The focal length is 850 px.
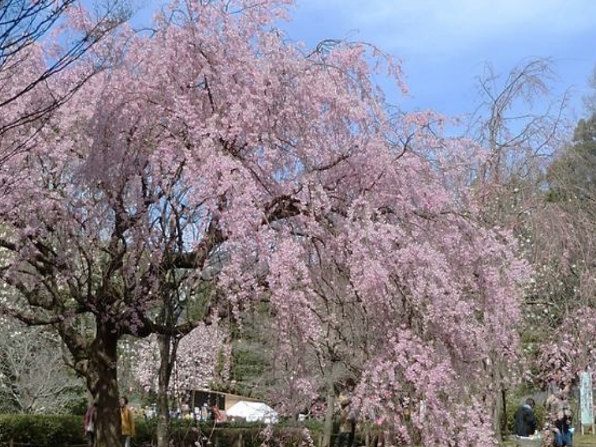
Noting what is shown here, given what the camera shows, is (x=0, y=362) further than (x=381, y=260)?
Yes

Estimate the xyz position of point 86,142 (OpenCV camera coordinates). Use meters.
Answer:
(-2.28, -0.87, 9.14)

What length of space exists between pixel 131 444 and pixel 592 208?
43.7ft

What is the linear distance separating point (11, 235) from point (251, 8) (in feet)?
12.6

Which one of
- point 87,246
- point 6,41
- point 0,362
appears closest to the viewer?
point 6,41

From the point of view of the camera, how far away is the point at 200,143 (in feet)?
26.4

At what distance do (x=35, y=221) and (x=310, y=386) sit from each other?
11.0 feet

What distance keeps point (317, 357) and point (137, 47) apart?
12.4ft

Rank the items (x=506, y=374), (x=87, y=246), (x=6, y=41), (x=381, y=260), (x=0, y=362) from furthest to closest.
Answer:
1. (x=0, y=362)
2. (x=506, y=374)
3. (x=87, y=246)
4. (x=381, y=260)
5. (x=6, y=41)

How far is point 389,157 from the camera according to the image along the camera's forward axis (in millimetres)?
8497

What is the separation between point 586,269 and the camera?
587 inches

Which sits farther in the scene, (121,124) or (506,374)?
(506,374)

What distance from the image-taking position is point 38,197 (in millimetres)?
8682

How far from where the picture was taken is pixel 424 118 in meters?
9.19

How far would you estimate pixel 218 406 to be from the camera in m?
31.1

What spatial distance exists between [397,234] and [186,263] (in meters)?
2.26

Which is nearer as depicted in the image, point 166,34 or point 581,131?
point 166,34

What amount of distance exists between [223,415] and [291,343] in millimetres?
18211

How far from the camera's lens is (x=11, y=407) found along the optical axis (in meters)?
23.3

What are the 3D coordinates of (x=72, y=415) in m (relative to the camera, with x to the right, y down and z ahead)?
(-5.42, 4.61, 20.38)

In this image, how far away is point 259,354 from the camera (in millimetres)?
18893

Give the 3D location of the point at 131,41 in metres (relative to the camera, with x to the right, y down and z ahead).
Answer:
(-1.78, -1.95, 9.11)

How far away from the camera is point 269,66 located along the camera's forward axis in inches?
327
